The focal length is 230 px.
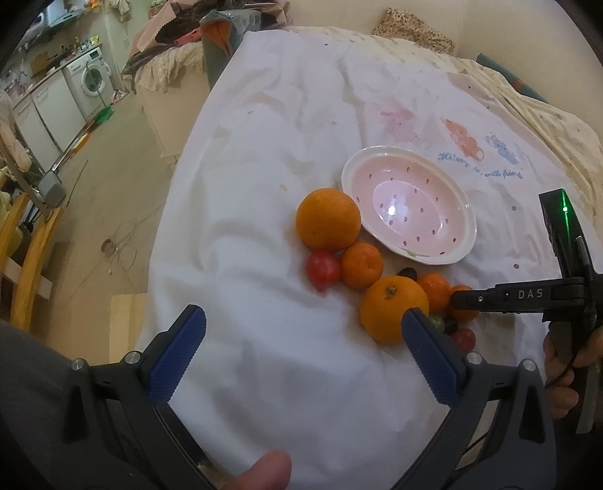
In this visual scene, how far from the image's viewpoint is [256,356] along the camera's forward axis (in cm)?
16.3

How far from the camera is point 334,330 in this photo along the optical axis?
0.190 metres

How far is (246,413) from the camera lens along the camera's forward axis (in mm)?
143

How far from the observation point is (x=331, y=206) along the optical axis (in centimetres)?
20.3

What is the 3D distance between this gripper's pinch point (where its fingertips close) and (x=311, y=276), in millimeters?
73

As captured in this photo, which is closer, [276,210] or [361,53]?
[276,210]

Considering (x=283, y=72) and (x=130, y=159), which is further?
(x=130, y=159)

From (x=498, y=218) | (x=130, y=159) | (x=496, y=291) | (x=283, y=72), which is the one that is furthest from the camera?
(x=130, y=159)

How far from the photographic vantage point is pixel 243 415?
14.2cm

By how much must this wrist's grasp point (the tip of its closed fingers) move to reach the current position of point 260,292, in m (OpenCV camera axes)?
(-0.036, 0.009, 0.065)

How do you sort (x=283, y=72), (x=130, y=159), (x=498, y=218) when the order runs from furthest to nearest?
(x=130, y=159) → (x=283, y=72) → (x=498, y=218)

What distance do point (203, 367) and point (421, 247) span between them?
263 millimetres

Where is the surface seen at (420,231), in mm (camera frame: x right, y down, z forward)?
(150, -13, 270)

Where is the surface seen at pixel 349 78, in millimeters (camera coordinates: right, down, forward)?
(113, -395, 450)

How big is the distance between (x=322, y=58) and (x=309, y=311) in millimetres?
653

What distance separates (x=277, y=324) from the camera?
18.2 centimetres

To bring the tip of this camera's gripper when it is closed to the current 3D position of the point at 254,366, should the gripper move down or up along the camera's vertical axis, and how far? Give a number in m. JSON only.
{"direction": "down", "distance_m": 0.062}

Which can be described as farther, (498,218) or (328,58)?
(328,58)

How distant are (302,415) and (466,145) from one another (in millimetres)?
554

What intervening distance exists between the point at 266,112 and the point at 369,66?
45.4 centimetres

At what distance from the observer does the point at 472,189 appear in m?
0.305

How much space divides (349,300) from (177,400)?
18.4 centimetres

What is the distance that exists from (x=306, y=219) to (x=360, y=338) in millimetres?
118

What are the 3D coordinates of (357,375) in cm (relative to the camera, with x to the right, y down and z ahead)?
(4.5, 10.8, 16.2)

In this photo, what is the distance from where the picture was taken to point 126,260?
73.7 centimetres

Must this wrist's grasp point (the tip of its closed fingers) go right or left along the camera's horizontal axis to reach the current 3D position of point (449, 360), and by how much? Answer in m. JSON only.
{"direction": "right", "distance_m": 0.052}

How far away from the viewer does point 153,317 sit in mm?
189
